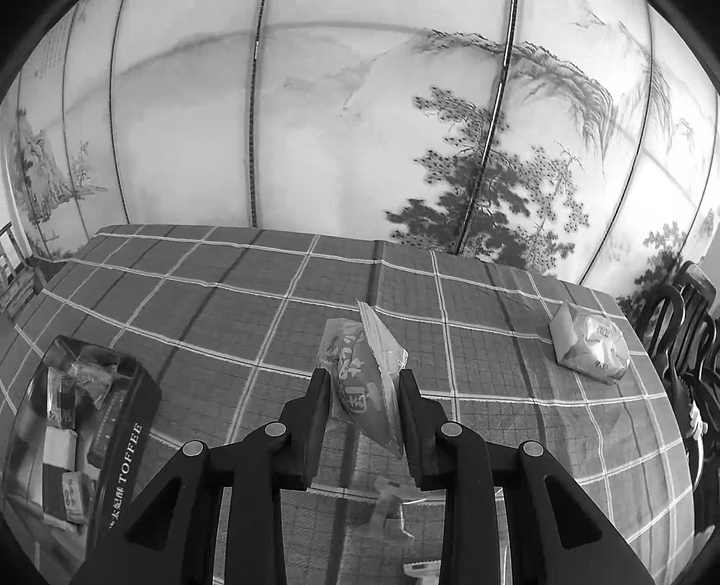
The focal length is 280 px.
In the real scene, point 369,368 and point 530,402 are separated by 0.26 meters, point to point.
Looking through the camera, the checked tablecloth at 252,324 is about 0.31 meters away.
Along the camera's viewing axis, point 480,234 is 0.60 meters out.
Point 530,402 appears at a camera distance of 0.26 meters.
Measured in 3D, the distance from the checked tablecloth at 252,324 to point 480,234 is 0.54 meters.
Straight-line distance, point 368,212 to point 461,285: 0.29 meters.
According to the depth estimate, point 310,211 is 0.61 meters from the camera.
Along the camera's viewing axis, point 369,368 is 0.11 meters out.
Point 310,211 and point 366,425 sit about 0.58 meters from each other.
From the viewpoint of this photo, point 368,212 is 0.60 meters away.
